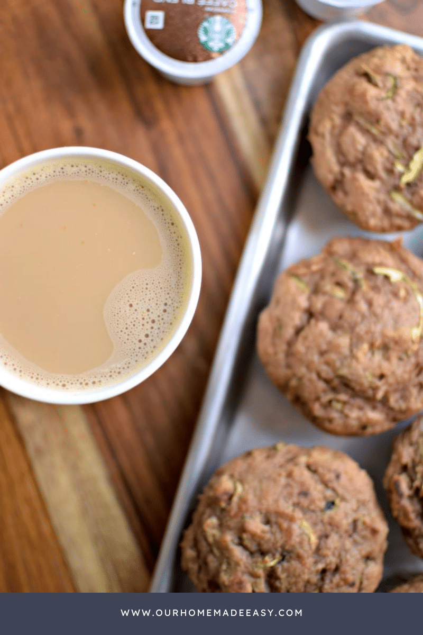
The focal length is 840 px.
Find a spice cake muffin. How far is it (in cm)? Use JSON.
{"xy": [287, 524], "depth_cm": 29.2}
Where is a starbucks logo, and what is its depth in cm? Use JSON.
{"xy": [217, 34], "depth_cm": 31.4}
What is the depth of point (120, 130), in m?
0.328
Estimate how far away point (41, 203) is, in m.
0.284
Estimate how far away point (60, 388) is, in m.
0.286
